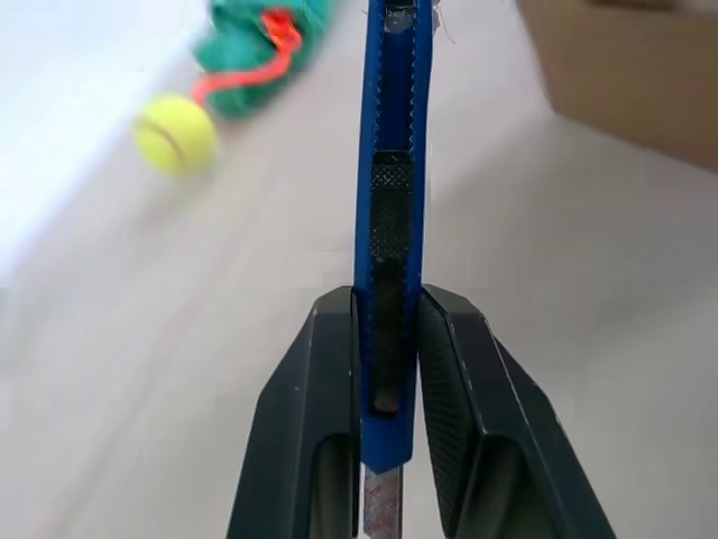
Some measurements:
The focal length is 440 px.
Depth-wise, the spot at pixel (679, 148) exceeds the spot at pixel (357, 502) by 102 mm.
Measured from the camera, the spot at pixel (384, 80) is 93 mm away.
The estimated depth of the spot at pixel (398, 279) from the camera is 91 mm.
Straight-line distance, the spot at pixel (414, 89) to the spot at pixel (357, 502): 79 mm.
The distance from the camera to the spot at pixel (451, 302) is 84 mm.
